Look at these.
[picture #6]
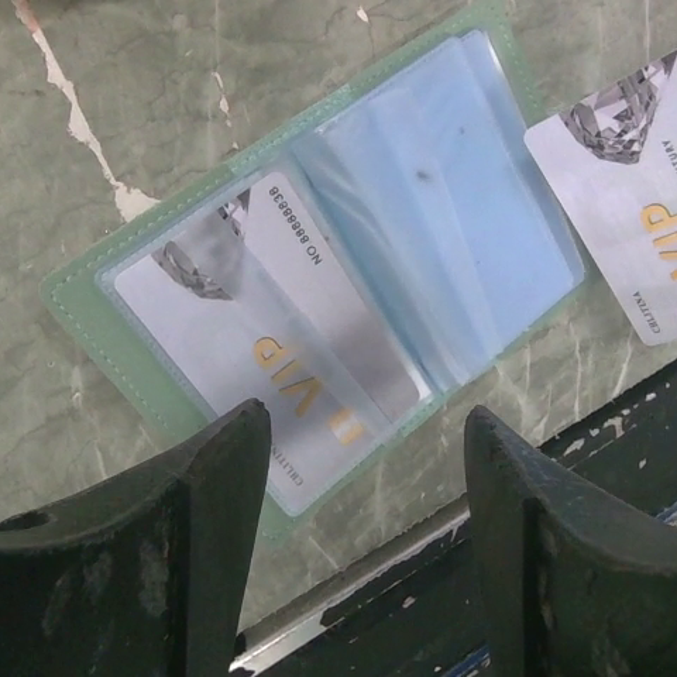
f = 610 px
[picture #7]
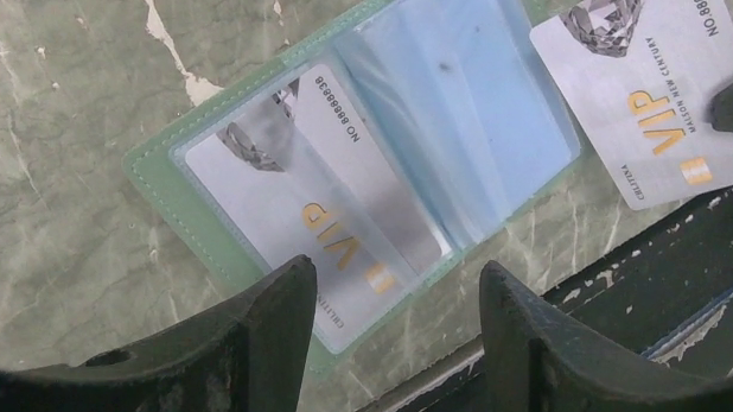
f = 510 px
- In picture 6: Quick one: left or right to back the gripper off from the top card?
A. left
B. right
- A
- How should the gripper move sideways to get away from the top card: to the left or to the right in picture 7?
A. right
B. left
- B
